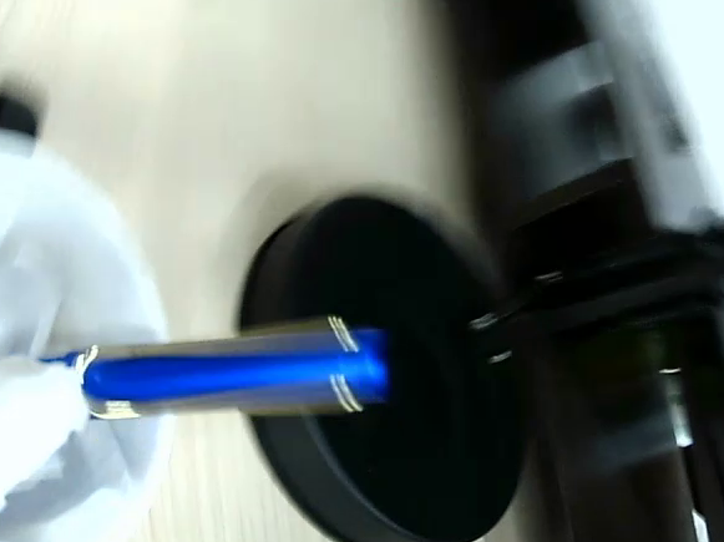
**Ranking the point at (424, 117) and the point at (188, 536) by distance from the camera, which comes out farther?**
The point at (424, 117).

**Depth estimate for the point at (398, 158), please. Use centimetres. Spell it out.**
Thirty-nine centimetres.

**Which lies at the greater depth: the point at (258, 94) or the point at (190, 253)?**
The point at (258, 94).

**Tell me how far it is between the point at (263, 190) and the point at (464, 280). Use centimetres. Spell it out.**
Eleven centimetres.

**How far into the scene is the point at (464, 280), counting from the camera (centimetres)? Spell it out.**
Thirty-six centimetres.

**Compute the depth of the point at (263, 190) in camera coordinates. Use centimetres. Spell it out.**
Thirty-one centimetres.

